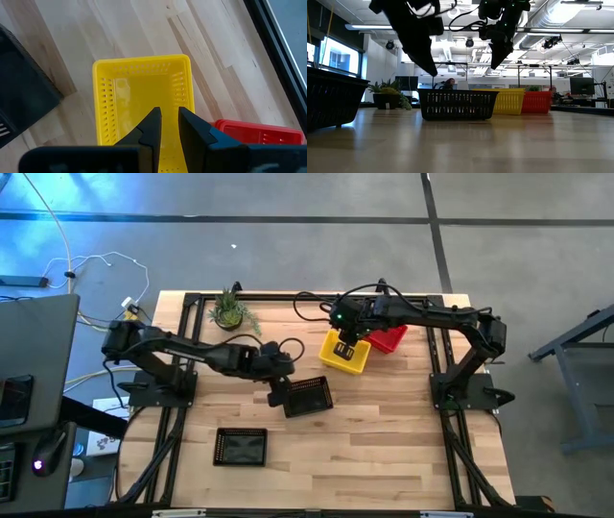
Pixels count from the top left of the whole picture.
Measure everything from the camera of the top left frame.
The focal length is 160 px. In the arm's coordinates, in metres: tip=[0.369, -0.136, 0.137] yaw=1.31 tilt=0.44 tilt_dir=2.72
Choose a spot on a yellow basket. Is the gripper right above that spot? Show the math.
Yellow basket: pixel (143, 91)
Where the gripper would land: (156, 105)
Offset right in the picture ≈ -0.020 m
Offset up in the picture ≈ 0.022 m
Picture right, in the arm's axes = (cos(yaw), sin(yaw)) = (cos(1.31), sin(1.31)) = (0.258, 0.966)
Picture up, in the arm's axes = (-sin(yaw), cos(yaw)) = (-0.966, 0.258)
Move = offset right · picture right + offset up · picture up = -0.020 · (0.258, 0.966) + 0.022 · (-0.966, 0.258) = (-0.026, -0.014) m
New position = tip + move = (0.369, -0.136) + (-0.026, -0.014) = (0.343, -0.150) m
Distance to move = √((-0.026)² + (-0.014)²) = 0.030 m
Lined up (within 0.02 m)? 0.030 ≥ 0.02, so no
